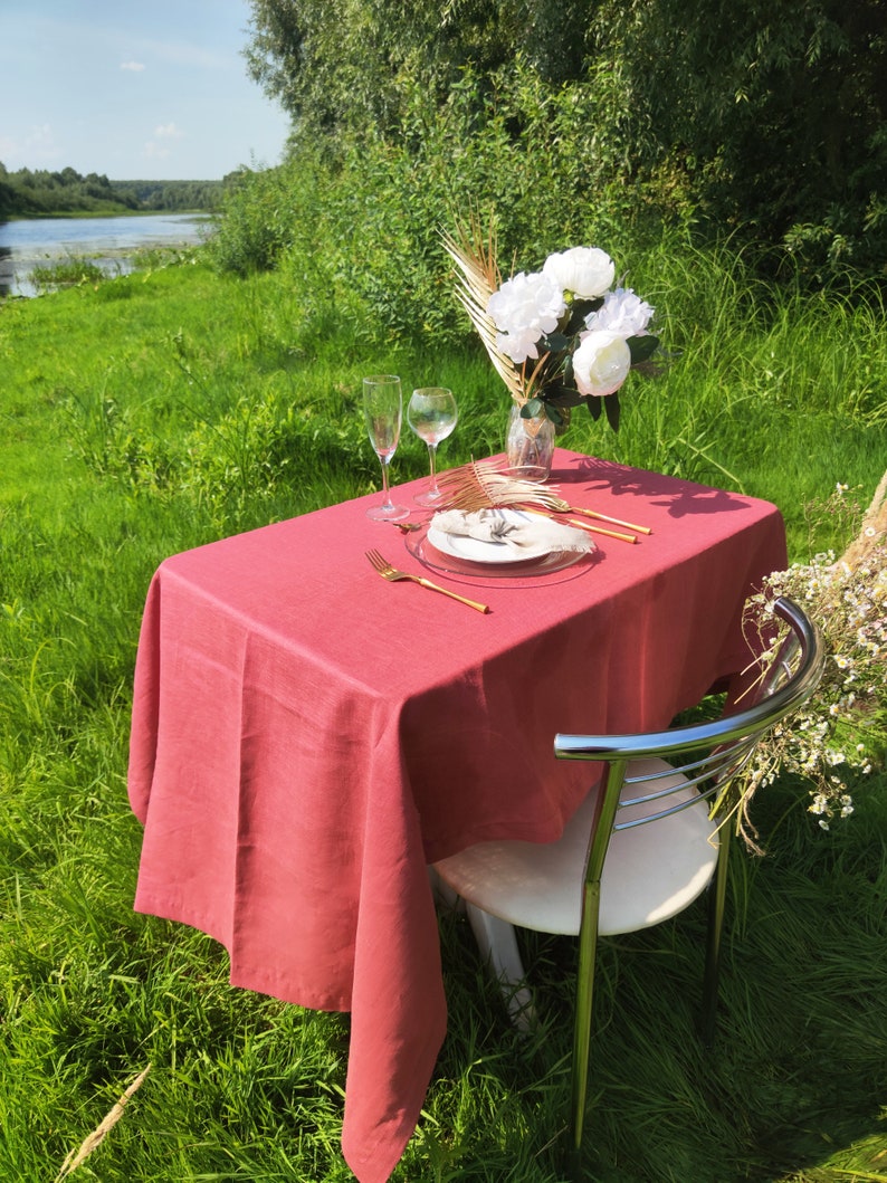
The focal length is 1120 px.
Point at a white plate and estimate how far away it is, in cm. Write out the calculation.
Location: (487, 547)
Edge pixels: (428, 541), (550, 545)
Span in pixels = sqrt((550 - 428)^2 + (545 - 541)^2) = 122 px
True span: about 18.7 cm
Distance from the camera = focal length * true span / span in pixels = 1120 * 18.7 / 122 = 171.7 cm
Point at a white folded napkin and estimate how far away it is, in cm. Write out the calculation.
Location: (513, 530)
Edge pixels: (431, 518), (592, 542)
Span in pixels = sqrt((592 - 431)^2 + (542 - 518)^2) = 163 px
True span: about 25.6 cm
Distance from the camera = focal length * true span / span in pixels = 1120 * 25.6 / 163 = 175.9 cm
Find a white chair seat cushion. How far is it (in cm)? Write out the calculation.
Location: (628, 867)
Edge pixels: (460, 894), (716, 841)
Span in pixels = sqrt((716 - 460)^2 + (894 - 841)^2) = 261 px
True span: about 37.7 cm
Distance from the camera = focal length * true span / span in pixels = 1120 * 37.7 / 261 = 161.8 cm
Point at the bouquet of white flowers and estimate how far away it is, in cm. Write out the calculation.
Location: (555, 326)
Edge pixels: (444, 241), (623, 379)
Span in pixels = sqrt((623 - 444)^2 + (379 - 241)^2) = 226 px
True span: about 37.4 cm
Distance from the camera = focal length * true span / span in pixels = 1120 * 37.4 / 226 = 185.3 cm
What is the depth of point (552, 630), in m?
1.55
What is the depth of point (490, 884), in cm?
160.5
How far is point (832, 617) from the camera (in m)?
1.63
